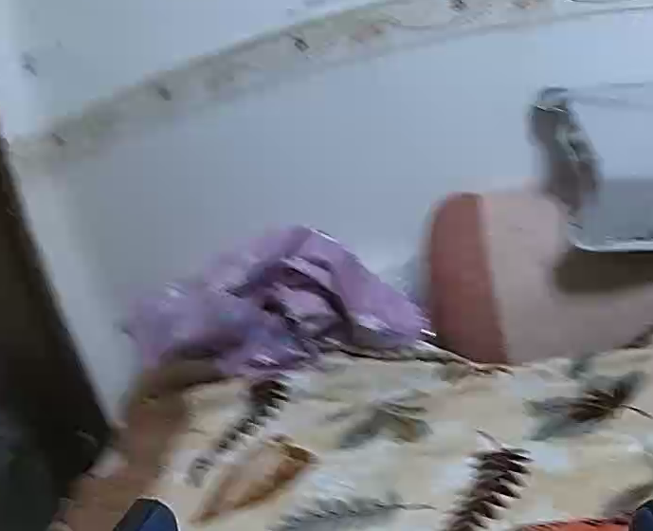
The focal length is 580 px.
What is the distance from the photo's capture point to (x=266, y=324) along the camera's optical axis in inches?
34.21

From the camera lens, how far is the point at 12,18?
3.779 feet

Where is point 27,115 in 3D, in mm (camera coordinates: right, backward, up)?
(-702, -1204, 367)

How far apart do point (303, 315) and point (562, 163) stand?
568 mm

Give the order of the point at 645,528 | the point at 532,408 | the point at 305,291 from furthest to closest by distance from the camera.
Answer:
1. the point at 305,291
2. the point at 532,408
3. the point at 645,528

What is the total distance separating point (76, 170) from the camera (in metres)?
1.23

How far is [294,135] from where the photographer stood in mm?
1113

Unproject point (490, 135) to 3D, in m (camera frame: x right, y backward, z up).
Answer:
(0.297, -1.030, 0.247)

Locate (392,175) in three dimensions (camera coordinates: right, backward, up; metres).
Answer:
(0.123, -1.092, 0.171)

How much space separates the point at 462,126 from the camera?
1.04 metres

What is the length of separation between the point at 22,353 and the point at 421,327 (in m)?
0.86

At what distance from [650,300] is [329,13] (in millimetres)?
757

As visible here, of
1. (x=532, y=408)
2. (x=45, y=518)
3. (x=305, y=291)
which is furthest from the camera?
(x=45, y=518)

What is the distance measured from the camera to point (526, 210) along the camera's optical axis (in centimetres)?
90.1

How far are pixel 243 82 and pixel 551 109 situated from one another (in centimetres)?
58.2

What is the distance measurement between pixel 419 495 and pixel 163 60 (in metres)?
0.97

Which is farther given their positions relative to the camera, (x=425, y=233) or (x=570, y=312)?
(x=425, y=233)

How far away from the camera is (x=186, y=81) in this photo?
1125 mm

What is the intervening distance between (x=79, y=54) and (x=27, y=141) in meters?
0.23

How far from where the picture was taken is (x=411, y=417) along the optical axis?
733 millimetres

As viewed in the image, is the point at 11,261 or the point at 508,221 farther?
the point at 11,261

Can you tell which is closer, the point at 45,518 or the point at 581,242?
the point at 581,242

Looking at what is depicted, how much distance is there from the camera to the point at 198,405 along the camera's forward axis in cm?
86.7
